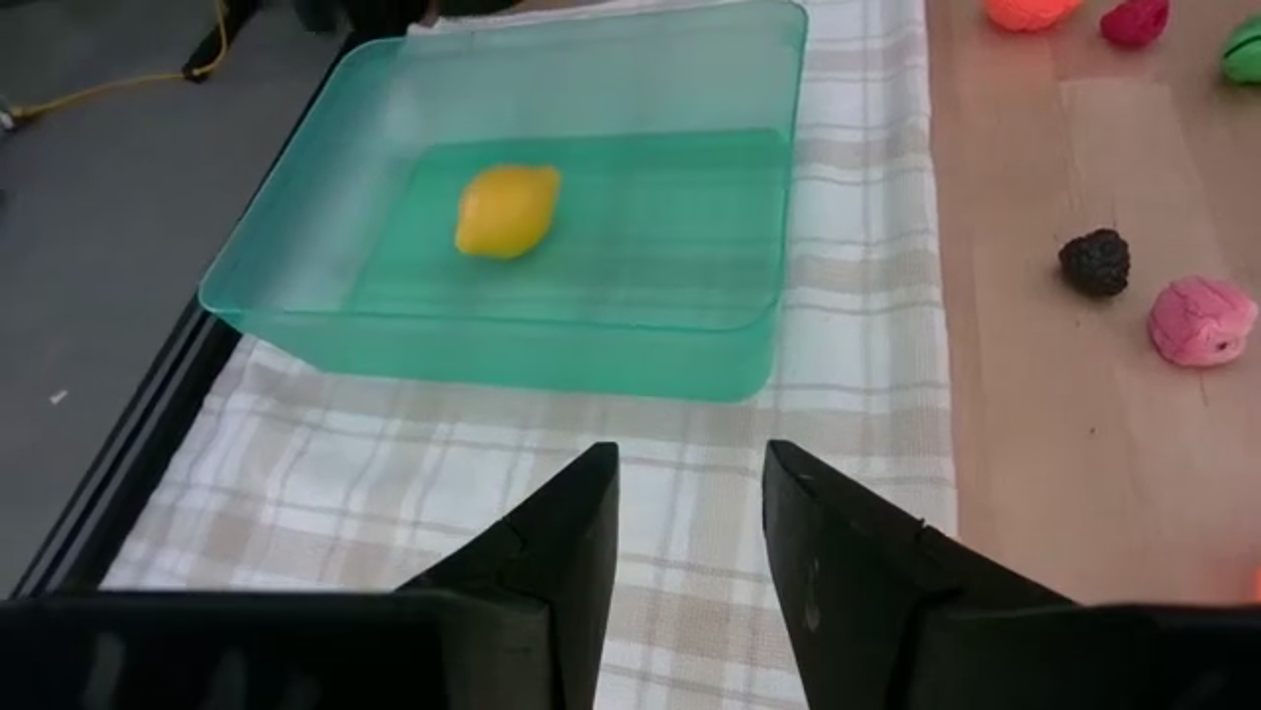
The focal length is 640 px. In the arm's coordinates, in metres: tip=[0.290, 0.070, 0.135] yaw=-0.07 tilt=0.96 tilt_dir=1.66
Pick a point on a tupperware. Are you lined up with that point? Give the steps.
Tupperware: at (651, 237)
Spot straight below the gripper: (755, 635)
Error right in the picture ~ -0.032 m
Error up in the picture ~ 0.189 m
Picture right, in the arm's axes = (cos(yaw), sin(yaw)) = (cos(-0.07), sin(-0.07)) = (0.998, -0.070)
Picture up, in the arm's axes = (-sin(yaw), cos(yaw)) = (0.070, 0.998)
Move = error right * picture right + error up * picture up = -0.032 * (0.998, -0.070) + 0.189 * (0.070, 0.998) = (-0.019, 0.191) m
New position = tip + move = (0.290, 0.070) + (-0.019, 0.191) = (0.271, 0.261) m
Distance to move = sqrt((-0.019)**2 + 0.191**2) = 0.192 m
Lined up (within 0.02 m)? 0.192 >= 0.02, so no
